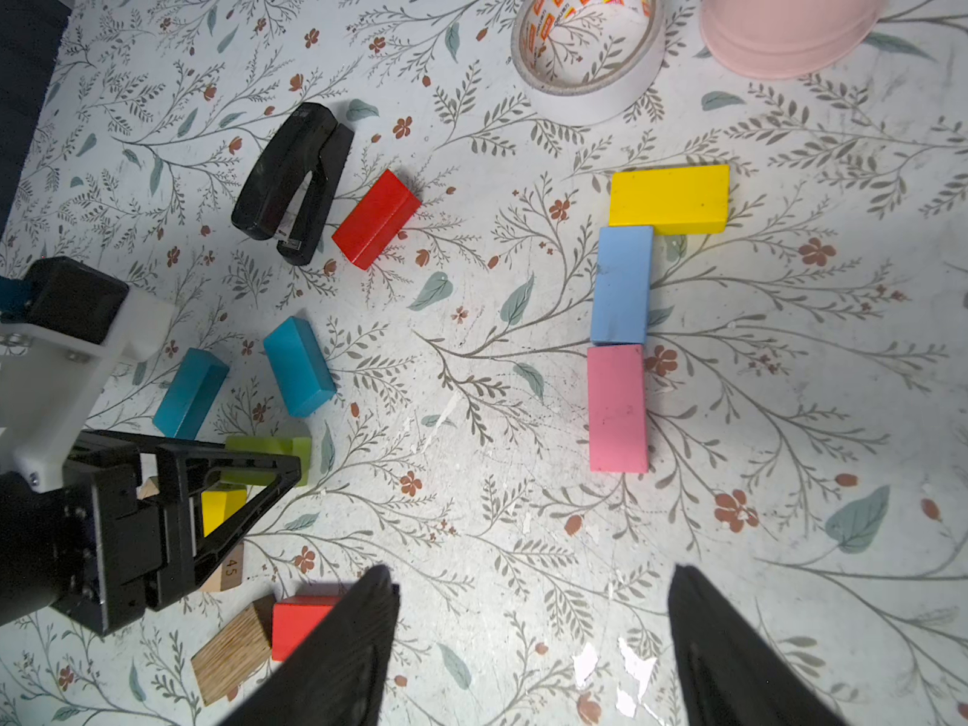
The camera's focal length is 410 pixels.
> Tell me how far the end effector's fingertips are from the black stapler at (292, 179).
295 millimetres
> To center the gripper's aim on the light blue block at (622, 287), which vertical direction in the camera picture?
up
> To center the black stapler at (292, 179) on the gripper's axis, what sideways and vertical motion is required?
169 millimetres to the left, 65 millimetres up
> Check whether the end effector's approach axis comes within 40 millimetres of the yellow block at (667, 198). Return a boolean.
false
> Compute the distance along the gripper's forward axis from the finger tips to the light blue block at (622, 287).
147 millimetres
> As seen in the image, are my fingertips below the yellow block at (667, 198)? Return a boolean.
true
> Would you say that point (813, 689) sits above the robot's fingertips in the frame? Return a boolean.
false
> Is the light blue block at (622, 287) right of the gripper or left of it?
right
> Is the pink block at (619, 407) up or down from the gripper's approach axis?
down
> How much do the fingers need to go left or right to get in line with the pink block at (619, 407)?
40 millimetres to the right
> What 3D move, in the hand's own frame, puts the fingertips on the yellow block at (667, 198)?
68 millimetres to the right, 61 millimetres up, 168 millimetres forward
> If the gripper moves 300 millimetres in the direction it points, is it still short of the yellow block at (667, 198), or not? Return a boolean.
false
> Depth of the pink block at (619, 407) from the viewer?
207 millimetres
